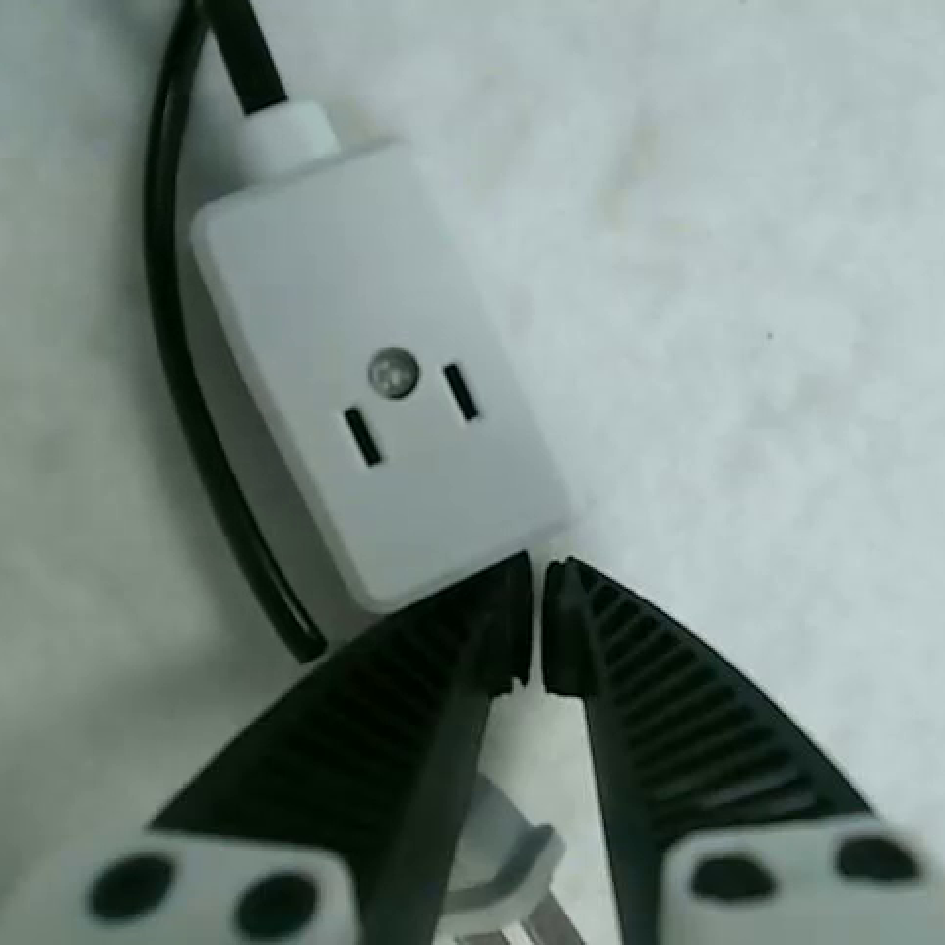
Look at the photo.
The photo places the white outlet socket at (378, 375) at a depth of 11 cm.
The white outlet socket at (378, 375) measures 3 cm across.
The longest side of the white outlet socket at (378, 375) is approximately 5 cm.
